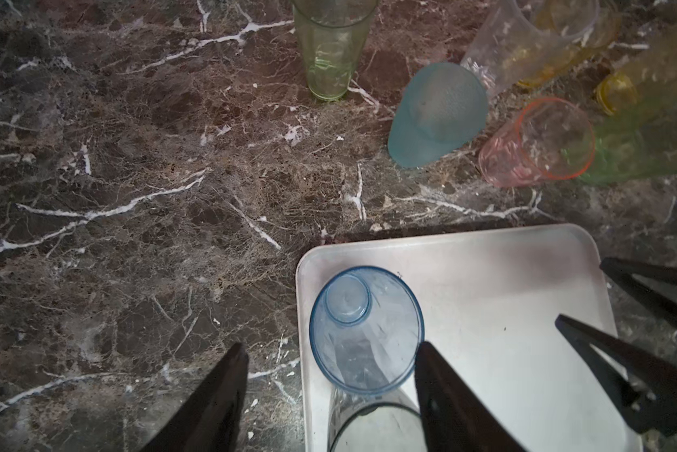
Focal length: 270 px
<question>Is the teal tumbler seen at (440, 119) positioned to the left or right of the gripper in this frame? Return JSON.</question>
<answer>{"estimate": "right"}</answer>
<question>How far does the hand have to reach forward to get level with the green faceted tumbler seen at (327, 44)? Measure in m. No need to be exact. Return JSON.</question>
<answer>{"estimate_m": 0.24}</answer>
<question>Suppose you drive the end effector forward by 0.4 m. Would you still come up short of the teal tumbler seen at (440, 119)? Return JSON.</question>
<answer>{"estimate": false}</answer>
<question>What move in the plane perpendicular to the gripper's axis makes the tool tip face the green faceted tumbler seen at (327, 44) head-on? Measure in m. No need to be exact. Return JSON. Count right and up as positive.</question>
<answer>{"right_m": 0.00, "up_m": 0.10}</answer>
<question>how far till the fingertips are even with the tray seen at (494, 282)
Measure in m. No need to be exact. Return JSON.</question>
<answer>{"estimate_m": 0.20}</answer>
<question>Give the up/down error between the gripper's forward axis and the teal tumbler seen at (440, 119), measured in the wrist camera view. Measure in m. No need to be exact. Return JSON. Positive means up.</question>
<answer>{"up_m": 0.04}</answer>
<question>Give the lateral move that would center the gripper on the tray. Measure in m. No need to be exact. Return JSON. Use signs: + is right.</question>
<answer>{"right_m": 0.21}</answer>
